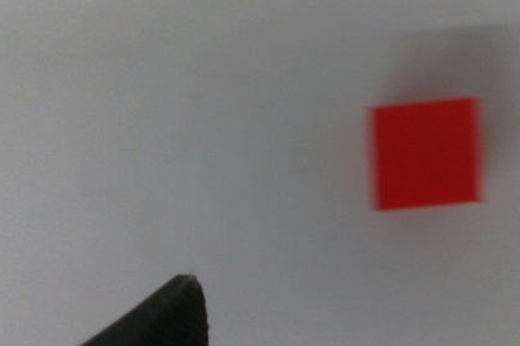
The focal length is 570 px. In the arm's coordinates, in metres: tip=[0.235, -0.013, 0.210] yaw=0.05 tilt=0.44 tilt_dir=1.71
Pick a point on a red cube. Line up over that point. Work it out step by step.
Red cube: pixel (424, 152)
Spot straight below the gripper: (374, 257)
Error right in the image ≈ 0.023 m
Error up in the image ≈ 0.051 m
Image right, in the arm's axes = (cos(yaw), sin(yaw)) = (cos(0.05), sin(0.05)) = (0.999, 0.050)
Image up, in the arm's axes = (-sin(yaw), cos(yaw)) = (-0.050, 0.999)
Move = error right · image right + error up · image up = 0.023 · (0.999, 0.050) + 0.051 · (-0.050, 0.999) = (0.020, 0.052) m
New position = tip + move = (0.235, -0.013) + (0.020, 0.052) = (0.255, 0.039) m
Distance to move = √(0.020² + 0.052²) = 0.056 m
Already lined up (within 0.02 m)? 0.056 ≥ 0.02, so no
